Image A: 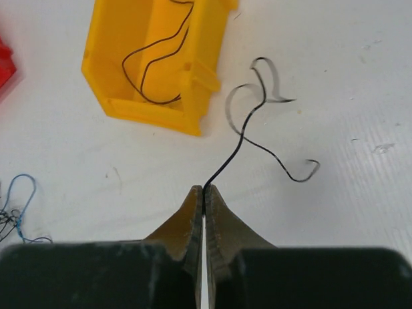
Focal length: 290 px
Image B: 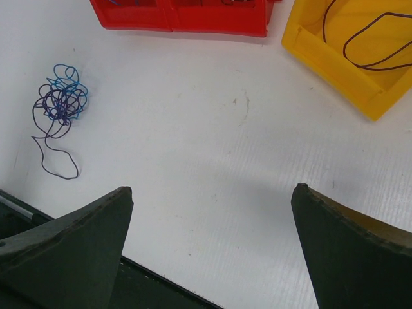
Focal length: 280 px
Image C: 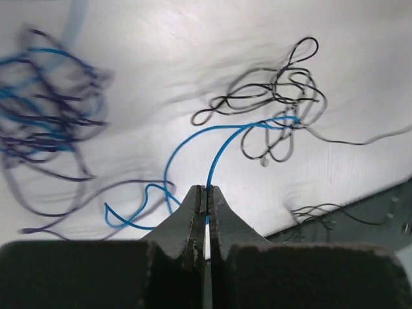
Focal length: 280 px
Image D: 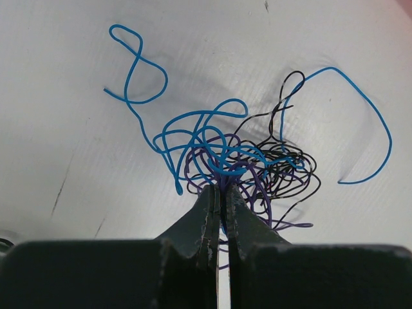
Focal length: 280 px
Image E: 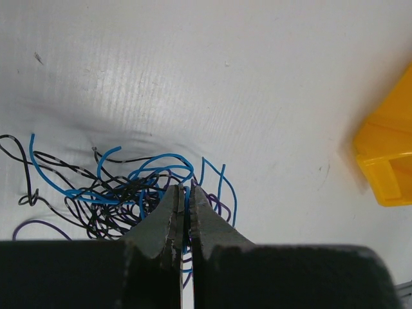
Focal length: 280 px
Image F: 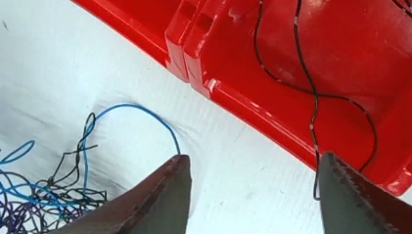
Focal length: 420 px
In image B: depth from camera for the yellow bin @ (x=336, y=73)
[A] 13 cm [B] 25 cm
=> [B]
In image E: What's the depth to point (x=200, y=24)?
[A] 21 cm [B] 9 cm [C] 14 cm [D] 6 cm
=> [A]
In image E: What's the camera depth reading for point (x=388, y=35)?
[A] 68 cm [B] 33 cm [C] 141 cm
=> [B]
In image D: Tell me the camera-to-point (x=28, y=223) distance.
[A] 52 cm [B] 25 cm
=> [B]
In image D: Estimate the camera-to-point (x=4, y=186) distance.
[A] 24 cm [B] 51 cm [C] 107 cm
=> [A]
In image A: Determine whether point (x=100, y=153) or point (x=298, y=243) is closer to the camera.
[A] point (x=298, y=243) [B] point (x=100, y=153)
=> [A]
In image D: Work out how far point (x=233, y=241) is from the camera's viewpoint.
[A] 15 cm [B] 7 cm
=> [B]
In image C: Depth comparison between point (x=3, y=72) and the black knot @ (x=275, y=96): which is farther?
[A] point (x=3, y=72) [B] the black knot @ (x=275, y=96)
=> [B]
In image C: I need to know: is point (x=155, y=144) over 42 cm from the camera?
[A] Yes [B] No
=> [B]
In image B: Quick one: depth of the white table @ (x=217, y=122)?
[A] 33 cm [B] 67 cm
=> [A]
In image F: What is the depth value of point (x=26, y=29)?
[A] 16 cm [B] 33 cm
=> [B]
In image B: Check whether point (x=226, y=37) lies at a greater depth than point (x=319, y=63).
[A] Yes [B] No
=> [A]
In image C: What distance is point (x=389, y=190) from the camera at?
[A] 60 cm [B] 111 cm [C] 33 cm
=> [C]
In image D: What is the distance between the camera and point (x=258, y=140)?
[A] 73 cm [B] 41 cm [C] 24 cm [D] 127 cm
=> [C]
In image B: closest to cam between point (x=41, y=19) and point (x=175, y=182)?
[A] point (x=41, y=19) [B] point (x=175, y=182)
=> [B]
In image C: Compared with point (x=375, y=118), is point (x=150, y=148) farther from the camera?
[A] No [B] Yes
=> [A]
